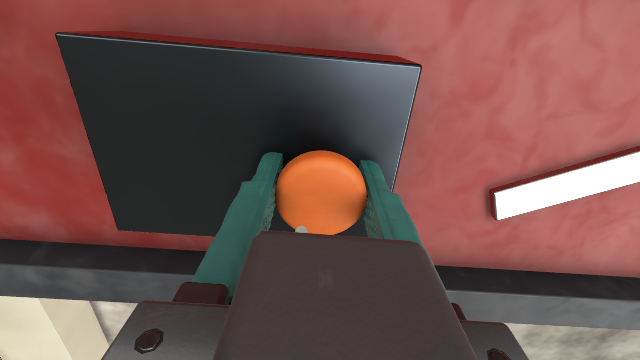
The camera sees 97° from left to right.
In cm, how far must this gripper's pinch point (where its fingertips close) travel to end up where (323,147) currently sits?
1.4

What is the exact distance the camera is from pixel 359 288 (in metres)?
0.040

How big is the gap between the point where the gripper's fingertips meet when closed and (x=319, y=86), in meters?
0.047

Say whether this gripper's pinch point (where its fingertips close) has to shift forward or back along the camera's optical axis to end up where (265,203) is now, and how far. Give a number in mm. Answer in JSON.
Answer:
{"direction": "back", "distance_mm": 53}

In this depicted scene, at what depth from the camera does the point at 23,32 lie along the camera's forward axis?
179 millimetres

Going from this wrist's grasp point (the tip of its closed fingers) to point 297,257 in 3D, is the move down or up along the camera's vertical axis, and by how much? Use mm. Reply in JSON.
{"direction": "down", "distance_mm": 19}

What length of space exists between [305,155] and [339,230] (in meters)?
0.041

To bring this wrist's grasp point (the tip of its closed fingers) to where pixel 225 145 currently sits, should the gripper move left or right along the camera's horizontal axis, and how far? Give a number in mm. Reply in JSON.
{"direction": "left", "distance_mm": 54}

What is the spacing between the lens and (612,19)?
17.6cm

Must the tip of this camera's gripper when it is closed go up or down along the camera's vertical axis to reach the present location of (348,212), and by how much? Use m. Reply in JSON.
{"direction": "down", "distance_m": 0.022}

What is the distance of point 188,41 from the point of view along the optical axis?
147mm

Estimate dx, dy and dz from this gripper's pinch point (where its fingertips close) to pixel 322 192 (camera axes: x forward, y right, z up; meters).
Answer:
(-0.039, 0.001, -0.012)

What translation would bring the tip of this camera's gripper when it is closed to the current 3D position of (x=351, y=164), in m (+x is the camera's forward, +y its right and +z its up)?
(-0.039, 0.014, 0.001)

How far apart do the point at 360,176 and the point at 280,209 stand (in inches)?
1.61

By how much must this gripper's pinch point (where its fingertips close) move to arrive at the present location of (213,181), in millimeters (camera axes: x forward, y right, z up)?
(4, -65, -7)

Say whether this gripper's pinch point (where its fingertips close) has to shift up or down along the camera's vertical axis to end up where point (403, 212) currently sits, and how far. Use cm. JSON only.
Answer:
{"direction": "down", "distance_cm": 2.0}

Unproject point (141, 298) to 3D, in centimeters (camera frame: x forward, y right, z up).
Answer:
(25.1, -15.8, -10.5)

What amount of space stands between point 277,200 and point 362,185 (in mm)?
40

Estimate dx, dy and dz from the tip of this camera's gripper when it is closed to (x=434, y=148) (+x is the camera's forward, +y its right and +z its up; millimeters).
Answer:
(48, 87, 18)

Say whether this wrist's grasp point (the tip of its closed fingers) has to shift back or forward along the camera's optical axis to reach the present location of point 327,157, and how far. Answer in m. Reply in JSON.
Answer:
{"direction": "back", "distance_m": 0.044}
